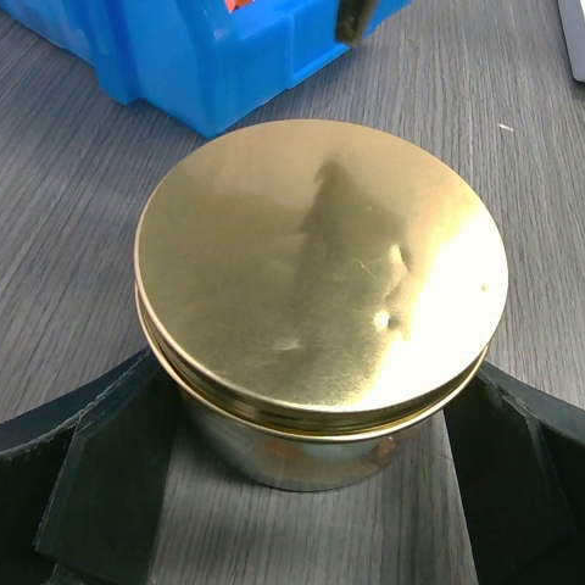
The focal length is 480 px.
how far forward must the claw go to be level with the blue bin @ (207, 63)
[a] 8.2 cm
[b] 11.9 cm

[a] 8.2 cm

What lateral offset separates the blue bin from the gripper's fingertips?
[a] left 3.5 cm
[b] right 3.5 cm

[a] left 3.5 cm

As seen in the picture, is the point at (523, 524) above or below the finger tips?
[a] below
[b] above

[a] below

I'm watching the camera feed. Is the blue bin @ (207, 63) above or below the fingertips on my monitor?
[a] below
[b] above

[b] above

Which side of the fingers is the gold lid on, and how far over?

Right 0.3 cm.

